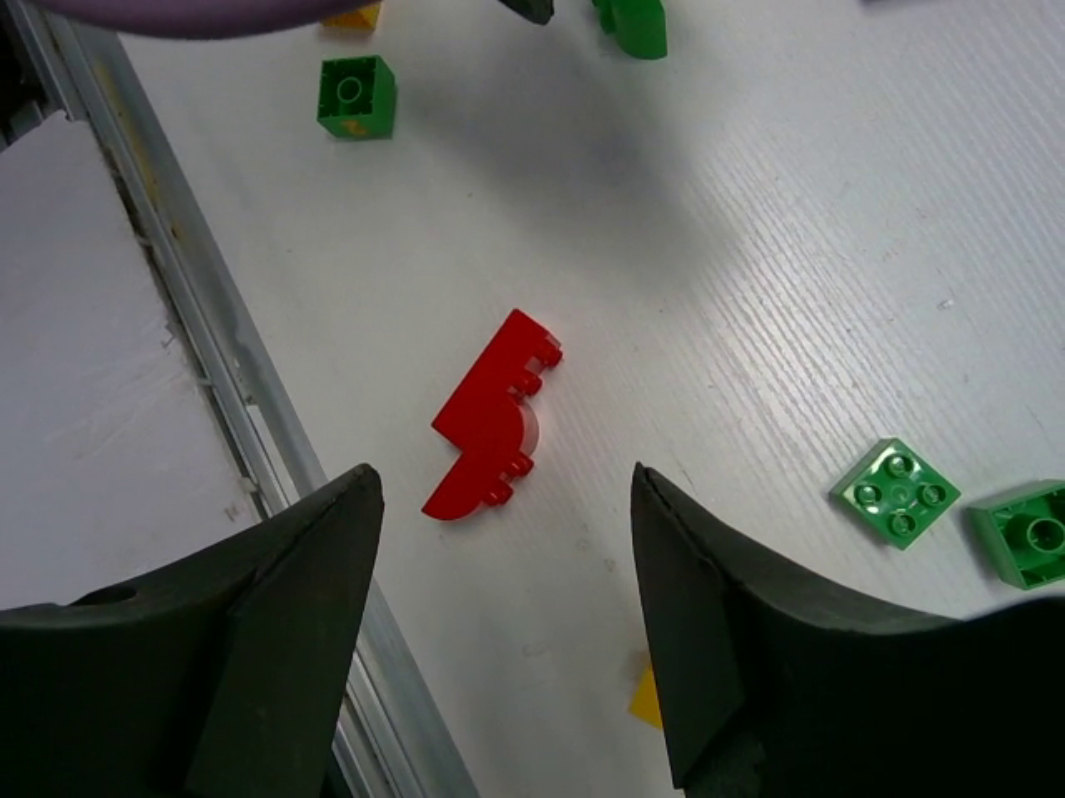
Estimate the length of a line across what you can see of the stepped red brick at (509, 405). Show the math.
True size ≈ 9.4 cm
Endpoints: (431, 516), (556, 340)
Size in pixels = √((556 − 431)² + (516 − 340)²) = 216 px
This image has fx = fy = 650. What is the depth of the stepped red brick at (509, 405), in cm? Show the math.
Distance from the camera = focal length × true size / size in pixels = 650 × 9.4 / 216 = 28.3 cm
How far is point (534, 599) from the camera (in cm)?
30.1
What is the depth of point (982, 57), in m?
0.274
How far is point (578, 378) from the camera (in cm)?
30.4
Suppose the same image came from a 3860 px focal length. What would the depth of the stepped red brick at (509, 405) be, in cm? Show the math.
Distance from the camera = focal length × true size / size in pixels = 3860 × 9.4 / 216 = 168.0 cm
